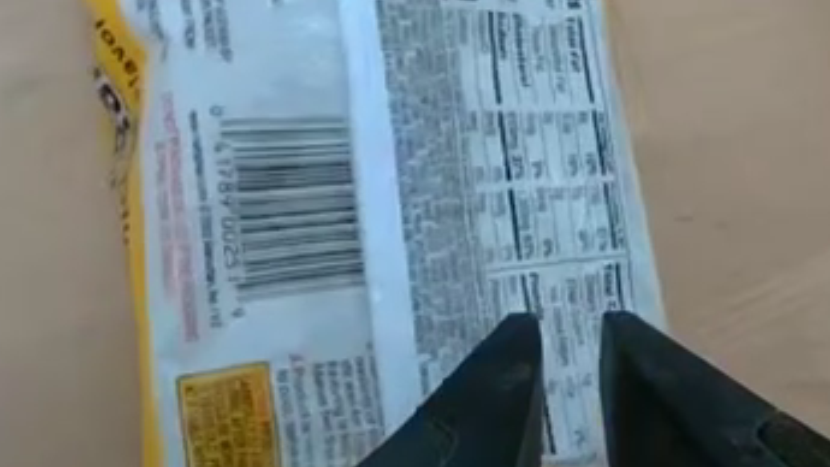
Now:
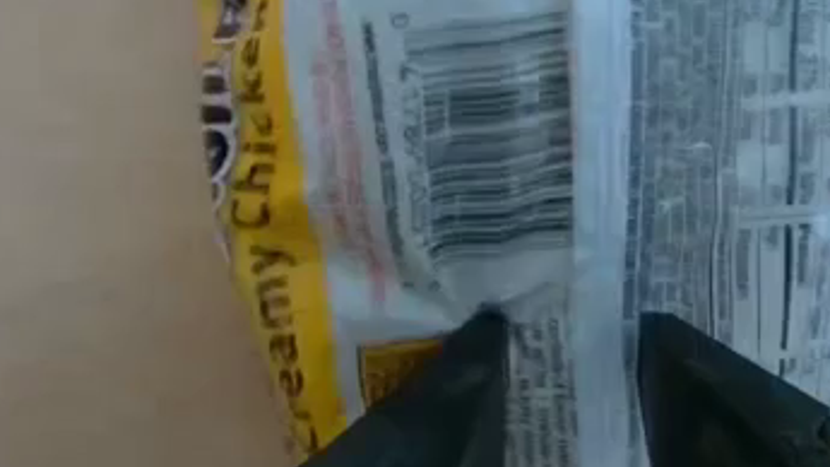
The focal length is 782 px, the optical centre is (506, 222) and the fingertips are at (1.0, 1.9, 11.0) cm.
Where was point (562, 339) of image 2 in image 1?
[368, 375]
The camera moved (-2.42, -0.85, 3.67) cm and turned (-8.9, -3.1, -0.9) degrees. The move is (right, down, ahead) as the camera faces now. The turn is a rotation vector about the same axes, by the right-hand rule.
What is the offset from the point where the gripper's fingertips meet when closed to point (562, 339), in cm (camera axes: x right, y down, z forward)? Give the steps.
Same point in image 1: (368, 375)
Lens distortion: small
With the camera's turn undone = (368, 375) rotated by (8.9, 3.1, 0.9) degrees = (412, 249)
Disparity in x = 412 - 562 = -150 px
Pixels from centre = 412 - 506 = -94 px
Depth = (focal length * move right - pixels from centre * move ahead) / disparity = (782 * (-2.42) - (-94) * 3.67) / (-150) = (-1892.44 - (-344.98)) / (-150) = -1547.46 / (-150) = 10.3 cm
Right of the camera = (x - centre x) * depth / focal length = (562 - 506) * 10.3 / 782 = 0.7 cm
Down from the camera = (y - centre y) * depth / focal length = (339 - 222) * 10.3 / 782 = 1.5 cm
From the fingertips = (right, down, depth) - fingertips = (0.7, 1.5, 10.3) - (1.0, 1.9, 11.0) = (-0.3, -0.4, -0.7) cm
Between the fingers? yes
